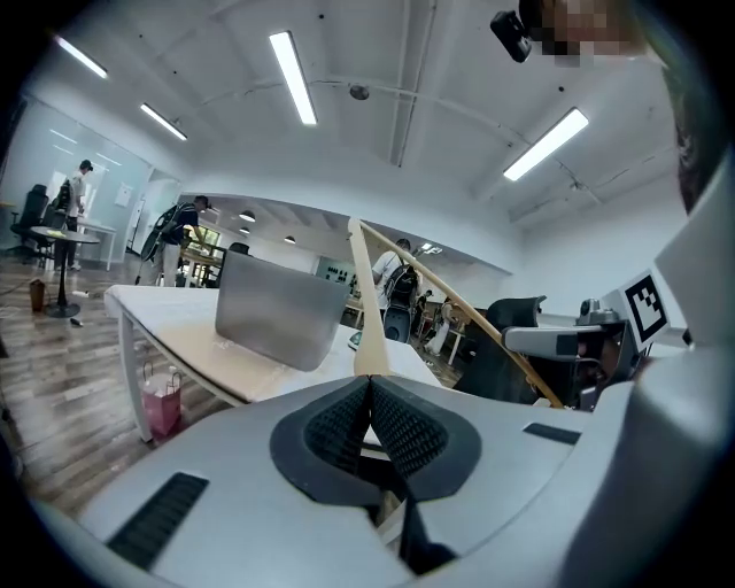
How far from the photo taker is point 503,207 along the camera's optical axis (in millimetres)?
2995

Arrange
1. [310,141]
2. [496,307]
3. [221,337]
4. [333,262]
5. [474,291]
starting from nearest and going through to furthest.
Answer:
[221,337] < [496,307] < [310,141] < [474,291] < [333,262]

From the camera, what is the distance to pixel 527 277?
2791 mm

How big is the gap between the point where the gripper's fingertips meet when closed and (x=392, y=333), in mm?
1912

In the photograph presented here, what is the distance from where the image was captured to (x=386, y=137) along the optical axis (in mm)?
2479

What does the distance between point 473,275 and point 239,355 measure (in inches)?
213.71

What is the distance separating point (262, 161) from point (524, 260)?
242.08 inches

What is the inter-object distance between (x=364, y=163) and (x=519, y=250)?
376.8cm

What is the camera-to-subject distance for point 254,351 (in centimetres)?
42.5

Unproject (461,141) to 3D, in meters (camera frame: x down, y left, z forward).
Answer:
(-2.436, -1.487, 2.058)

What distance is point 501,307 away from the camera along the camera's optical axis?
29.08 inches

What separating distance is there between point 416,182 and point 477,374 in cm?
348.6

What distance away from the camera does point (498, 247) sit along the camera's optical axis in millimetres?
3050

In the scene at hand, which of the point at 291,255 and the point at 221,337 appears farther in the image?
the point at 291,255

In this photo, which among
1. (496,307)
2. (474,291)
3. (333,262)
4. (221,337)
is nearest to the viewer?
(221,337)

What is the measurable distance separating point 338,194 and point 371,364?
3515mm

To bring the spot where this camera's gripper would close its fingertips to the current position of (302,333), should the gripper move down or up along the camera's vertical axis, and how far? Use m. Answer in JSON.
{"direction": "down", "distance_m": 0.048}

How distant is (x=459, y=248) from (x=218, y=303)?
354.9 centimetres

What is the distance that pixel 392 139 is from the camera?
2.399 m

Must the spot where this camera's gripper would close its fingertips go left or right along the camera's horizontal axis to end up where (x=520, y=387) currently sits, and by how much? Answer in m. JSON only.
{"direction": "right", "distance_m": 0.557}

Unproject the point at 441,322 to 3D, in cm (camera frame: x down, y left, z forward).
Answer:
(78.8, -203.2, 457.6)

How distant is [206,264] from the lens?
244.0 cm

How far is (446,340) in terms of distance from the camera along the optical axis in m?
4.615

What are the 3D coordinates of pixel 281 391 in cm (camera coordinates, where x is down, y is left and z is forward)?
(20.8, 18.4, 32.2)

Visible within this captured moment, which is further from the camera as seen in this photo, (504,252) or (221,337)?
(504,252)

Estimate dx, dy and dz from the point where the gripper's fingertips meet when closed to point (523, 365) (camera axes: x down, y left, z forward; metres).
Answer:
(0.032, -0.175, 0.047)

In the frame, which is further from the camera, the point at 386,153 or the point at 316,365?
the point at 386,153
